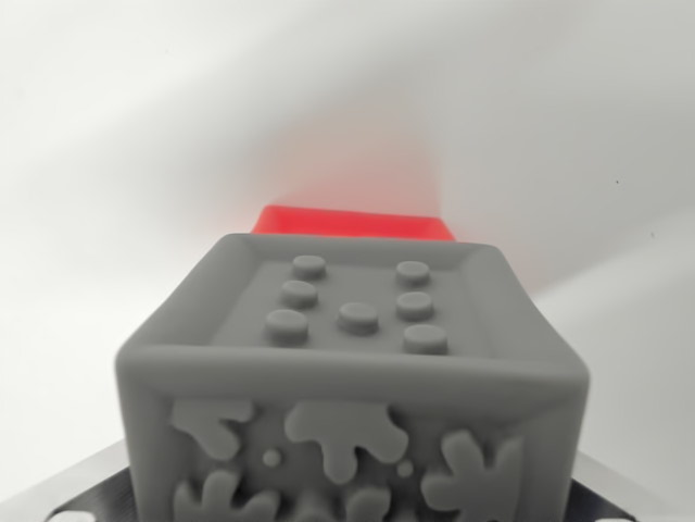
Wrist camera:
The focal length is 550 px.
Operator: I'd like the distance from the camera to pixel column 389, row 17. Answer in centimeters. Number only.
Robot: 15.1
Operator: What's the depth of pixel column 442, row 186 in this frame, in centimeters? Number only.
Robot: 16.5
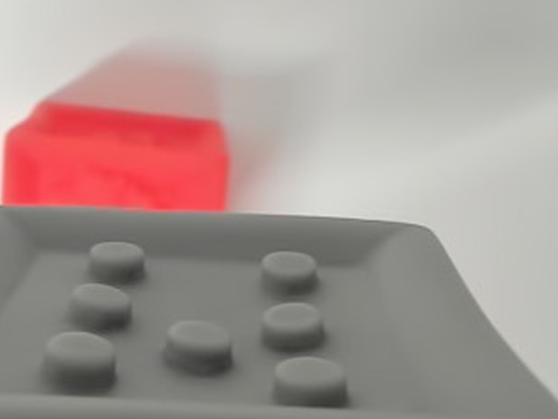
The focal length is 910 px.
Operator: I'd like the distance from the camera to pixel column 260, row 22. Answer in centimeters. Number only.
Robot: 26.4
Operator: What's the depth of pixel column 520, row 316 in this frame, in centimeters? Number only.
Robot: 29.3
